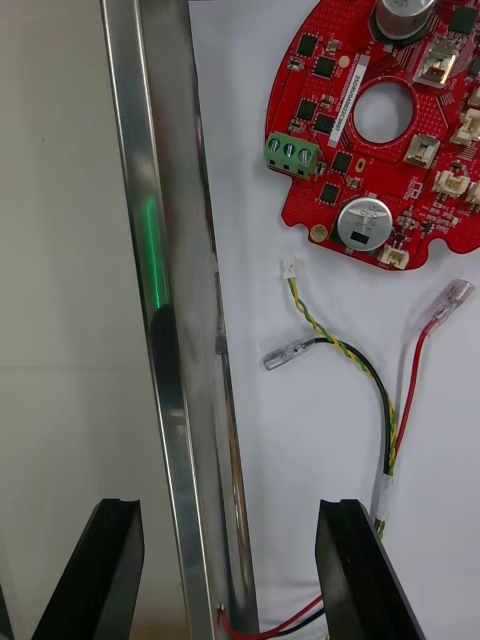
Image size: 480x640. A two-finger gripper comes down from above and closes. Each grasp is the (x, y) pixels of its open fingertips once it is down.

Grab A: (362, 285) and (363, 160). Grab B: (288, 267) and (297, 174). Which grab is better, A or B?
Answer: A

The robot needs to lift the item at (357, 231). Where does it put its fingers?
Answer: [[305, 225], [424, 224]]

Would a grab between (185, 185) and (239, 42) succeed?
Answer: No

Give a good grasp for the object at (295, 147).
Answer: [[273, 204], [315, 108]]

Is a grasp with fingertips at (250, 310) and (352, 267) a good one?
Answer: No

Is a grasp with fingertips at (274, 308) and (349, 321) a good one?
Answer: No

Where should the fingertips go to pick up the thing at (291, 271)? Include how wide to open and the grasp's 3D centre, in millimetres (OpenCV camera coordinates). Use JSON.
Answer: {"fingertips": [[284, 335], [348, 297]], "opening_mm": 28, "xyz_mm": [32, -1, 150]}

